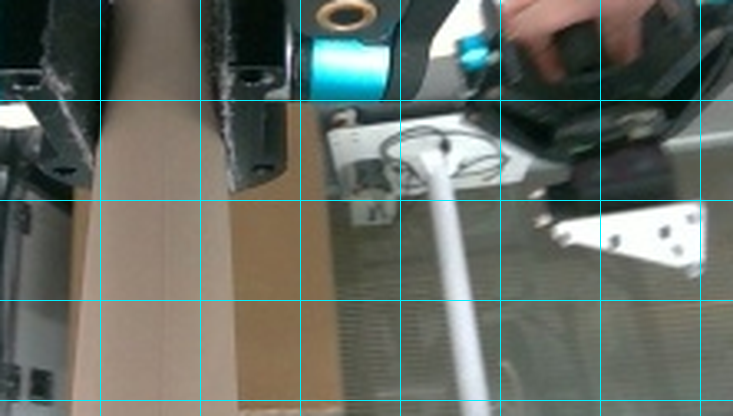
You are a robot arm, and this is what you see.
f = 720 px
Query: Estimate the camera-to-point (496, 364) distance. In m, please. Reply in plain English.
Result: About 2.70 m.
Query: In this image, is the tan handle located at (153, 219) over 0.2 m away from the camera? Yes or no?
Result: No
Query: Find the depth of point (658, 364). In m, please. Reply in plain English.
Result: 2.66 m from the camera.
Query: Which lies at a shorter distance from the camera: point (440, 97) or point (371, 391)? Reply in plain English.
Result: Going with point (440, 97).
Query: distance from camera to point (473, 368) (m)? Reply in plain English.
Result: The depth is 2.21 m.
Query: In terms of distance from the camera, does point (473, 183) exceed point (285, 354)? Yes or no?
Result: Yes
